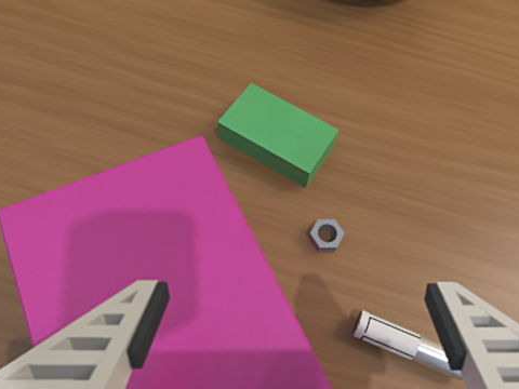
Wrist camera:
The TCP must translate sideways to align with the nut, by 1.4 centimeters right.
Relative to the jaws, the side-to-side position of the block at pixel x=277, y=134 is 0.9 centimeters left.
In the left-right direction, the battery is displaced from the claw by 4.0 centimeters right.
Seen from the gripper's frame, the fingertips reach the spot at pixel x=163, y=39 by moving 7.3 centimeters left, 3.1 centimeters up and 16.7 centimeters forward.
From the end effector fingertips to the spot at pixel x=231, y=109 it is 12.1 centimeters.
